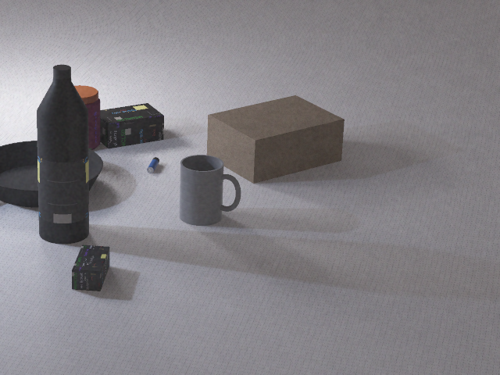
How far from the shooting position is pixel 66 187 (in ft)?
8.17

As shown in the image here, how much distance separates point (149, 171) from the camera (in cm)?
282.8

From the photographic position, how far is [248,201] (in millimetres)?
2729

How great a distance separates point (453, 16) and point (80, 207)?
1.66 m

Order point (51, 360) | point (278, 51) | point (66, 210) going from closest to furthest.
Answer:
point (51, 360) → point (66, 210) → point (278, 51)

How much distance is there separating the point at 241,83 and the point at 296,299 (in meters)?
1.04

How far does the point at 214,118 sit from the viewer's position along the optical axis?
9.403 feet

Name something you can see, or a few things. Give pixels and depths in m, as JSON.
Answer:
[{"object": "bottle", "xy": [62, 162], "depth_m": 2.469}]

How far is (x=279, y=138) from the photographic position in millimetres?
2802

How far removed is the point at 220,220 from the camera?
2646 mm

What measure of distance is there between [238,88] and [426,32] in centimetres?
67.5

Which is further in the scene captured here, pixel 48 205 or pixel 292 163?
pixel 292 163

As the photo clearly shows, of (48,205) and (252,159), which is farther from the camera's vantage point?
(252,159)

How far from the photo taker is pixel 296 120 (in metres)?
2.87

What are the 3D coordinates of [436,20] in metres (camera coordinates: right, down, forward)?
(0.492, -0.440, 3.824)

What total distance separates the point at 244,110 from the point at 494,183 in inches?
20.30

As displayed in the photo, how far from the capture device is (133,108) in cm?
299.7

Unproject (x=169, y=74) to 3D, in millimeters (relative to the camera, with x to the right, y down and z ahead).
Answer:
(-187, -262, 3355)
